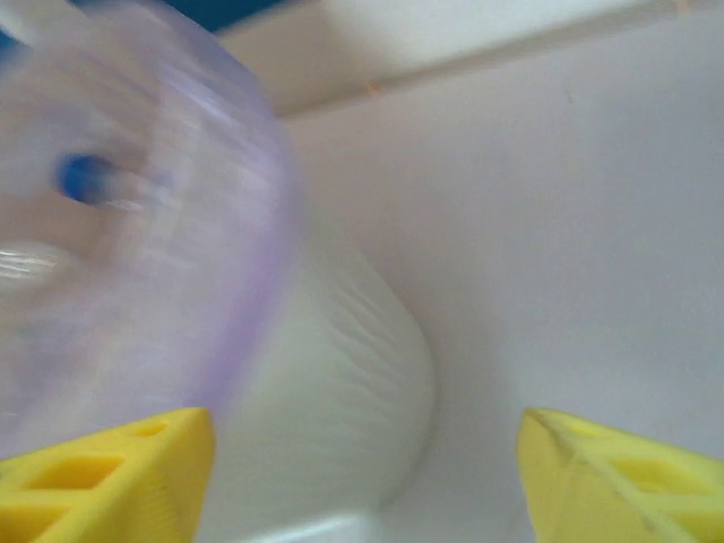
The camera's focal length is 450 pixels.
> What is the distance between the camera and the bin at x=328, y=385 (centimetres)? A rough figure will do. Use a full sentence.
The distance from the camera to the bin at x=328, y=385 is 21 centimetres.
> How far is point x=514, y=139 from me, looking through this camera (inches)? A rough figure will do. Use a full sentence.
From where the picture was taken, point x=514, y=139 is about 17 inches away.
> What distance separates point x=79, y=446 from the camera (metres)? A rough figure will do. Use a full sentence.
The z-distance from the camera to point x=79, y=446 is 0.07 metres.
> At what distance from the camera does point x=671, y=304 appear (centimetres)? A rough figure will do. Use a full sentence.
From where the picture was taken, point x=671, y=304 is about 31 centimetres away.
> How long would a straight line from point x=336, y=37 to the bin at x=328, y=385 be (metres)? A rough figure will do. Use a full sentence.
The straight-line distance between point x=336, y=37 and the bin at x=328, y=385 is 0.45 metres.
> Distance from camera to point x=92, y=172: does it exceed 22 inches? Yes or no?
No
